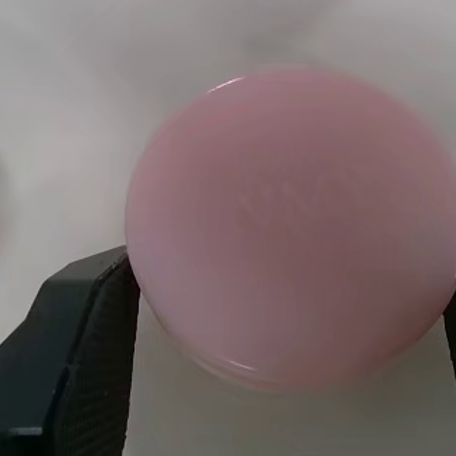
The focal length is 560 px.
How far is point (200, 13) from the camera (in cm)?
12.3
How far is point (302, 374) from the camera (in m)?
0.08
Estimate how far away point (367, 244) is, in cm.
8.1
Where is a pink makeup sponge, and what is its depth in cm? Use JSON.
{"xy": [296, 218], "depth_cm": 8.3}
